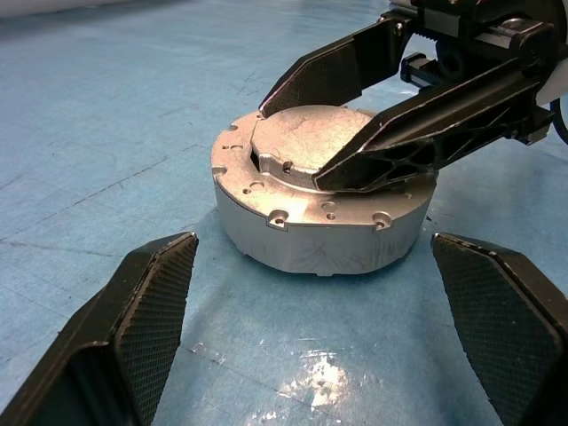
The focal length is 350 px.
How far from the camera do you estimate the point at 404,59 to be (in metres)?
0.17

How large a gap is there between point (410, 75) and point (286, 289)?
117mm

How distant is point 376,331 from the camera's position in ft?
0.40

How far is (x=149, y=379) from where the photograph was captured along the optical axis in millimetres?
71

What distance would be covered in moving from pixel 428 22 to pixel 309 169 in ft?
0.27

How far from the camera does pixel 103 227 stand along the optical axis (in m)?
0.16

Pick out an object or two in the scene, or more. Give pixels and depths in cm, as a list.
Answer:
- motor housing (310,236): 11.8 cm

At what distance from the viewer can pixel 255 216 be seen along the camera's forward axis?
0.12 meters

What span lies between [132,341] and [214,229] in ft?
0.32

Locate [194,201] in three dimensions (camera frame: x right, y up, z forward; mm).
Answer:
(-45, 7, 175)

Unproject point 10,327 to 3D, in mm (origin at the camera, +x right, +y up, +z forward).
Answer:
(-95, -38, 118)

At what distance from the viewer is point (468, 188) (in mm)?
192

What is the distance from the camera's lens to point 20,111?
255 mm

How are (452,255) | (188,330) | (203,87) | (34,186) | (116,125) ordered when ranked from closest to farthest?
(452,255) → (188,330) → (34,186) → (116,125) → (203,87)

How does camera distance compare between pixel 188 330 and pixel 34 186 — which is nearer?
pixel 188 330

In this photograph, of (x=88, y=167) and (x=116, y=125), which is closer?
(x=88, y=167)

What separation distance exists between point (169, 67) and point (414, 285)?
32.0 cm

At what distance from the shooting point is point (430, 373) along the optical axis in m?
0.11
